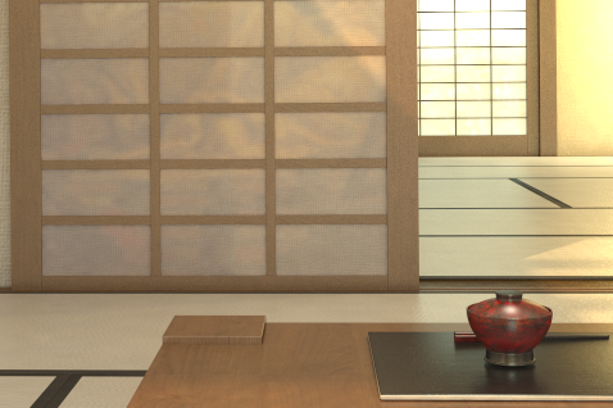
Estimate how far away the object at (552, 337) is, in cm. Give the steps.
Edges: (453, 338), (609, 338)
Physical span ≈ 20.0 cm
Span in pixels = 609 - 453 = 156 px
Focal length ≈ 1140 px
Depth = focal length × physical span / span in pixels = 1140 × 20.0 / 156 = 146.2 cm
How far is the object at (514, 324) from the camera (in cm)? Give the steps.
Edges: (467, 318), (552, 318)
Physical span ≈ 10.0 cm
Span in pixels = 552 - 467 = 85 px
Depth = focal length × physical span / span in pixels = 1140 × 10.0 / 85 = 134.1 cm
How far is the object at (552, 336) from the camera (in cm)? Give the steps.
Edges: (453, 337), (609, 337)
Physical span ≈ 20.2 cm
Span in pixels = 609 - 453 = 156 px
Depth = focal length × physical span / span in pixels = 1140 × 20.2 / 156 = 147.6 cm
